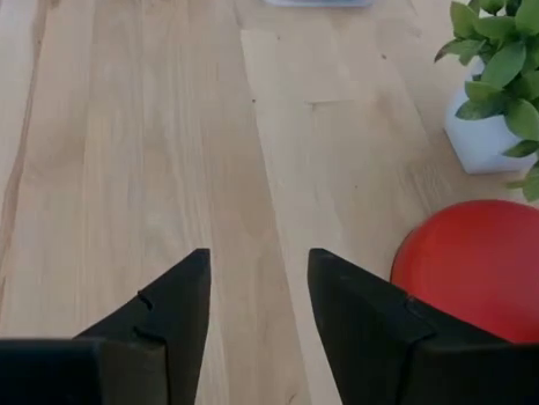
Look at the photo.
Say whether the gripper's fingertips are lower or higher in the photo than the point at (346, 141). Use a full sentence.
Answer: In the photo, the gripper's fingertips appear lower than the point at (346, 141).
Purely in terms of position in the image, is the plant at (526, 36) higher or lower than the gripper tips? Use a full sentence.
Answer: The plant at (526, 36) is higher in the image.
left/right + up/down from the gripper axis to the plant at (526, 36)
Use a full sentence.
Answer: The gripper should go 14.4 centimetres to the right and 6.7 centimetres up.
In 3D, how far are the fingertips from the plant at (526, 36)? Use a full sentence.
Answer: From the end effector fingertips to the plant at (526, 36) it is 19.3 centimetres.
